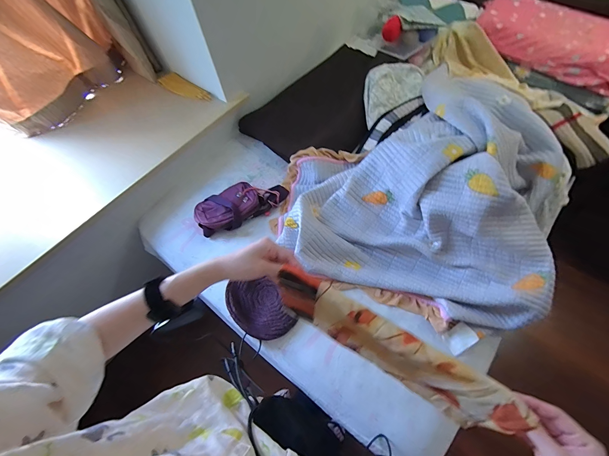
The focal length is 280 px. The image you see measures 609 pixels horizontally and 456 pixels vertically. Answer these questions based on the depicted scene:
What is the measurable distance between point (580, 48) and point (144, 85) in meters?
1.904

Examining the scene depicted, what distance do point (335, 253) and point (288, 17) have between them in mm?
911

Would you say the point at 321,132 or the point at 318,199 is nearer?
the point at 318,199

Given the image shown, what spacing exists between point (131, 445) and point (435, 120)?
3.399 feet

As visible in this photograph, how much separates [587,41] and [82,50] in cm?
220.6

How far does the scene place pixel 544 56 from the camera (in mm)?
1262

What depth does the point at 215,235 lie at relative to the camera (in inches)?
39.84

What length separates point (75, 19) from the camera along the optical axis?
1.239m

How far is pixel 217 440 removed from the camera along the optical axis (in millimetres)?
309

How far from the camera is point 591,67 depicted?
117.8 centimetres

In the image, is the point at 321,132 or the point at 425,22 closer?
the point at 321,132

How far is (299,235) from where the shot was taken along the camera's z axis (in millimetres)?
861

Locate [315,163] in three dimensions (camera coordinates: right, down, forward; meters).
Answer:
(0.041, -0.237, 1.046)

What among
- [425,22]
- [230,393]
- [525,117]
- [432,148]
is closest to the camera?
[230,393]

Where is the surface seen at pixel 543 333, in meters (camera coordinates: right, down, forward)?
(1.683, 0.743, 1.991)

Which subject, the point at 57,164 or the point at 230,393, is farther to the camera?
the point at 57,164

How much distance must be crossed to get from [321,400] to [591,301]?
75.65 inches

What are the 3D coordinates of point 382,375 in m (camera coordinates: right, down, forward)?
(0.209, 0.397, 0.759)

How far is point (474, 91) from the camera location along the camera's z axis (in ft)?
3.246

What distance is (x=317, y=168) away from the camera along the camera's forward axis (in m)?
1.046

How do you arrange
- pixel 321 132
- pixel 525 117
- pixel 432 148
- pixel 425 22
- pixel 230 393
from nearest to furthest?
1. pixel 230 393
2. pixel 432 148
3. pixel 525 117
4. pixel 321 132
5. pixel 425 22

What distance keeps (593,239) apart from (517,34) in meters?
1.266

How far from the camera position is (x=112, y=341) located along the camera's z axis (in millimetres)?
357
